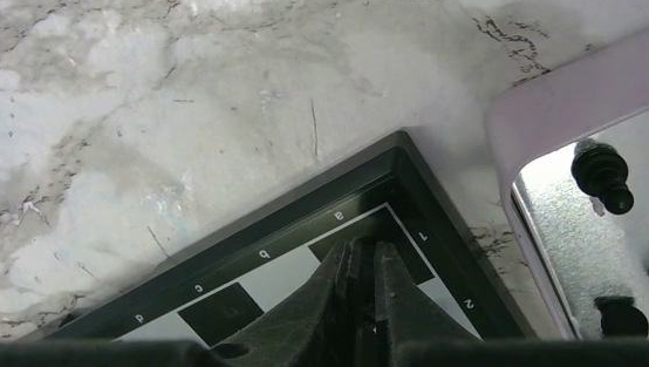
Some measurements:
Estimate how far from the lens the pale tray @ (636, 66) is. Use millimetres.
It's 118 mm away.
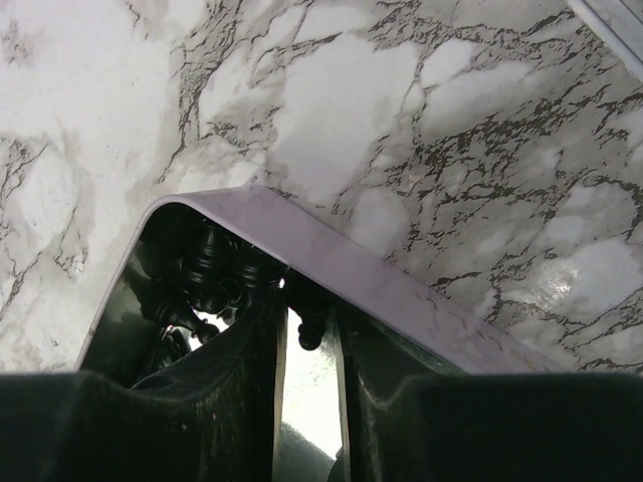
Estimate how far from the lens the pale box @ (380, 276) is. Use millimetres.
It's 131 mm away.
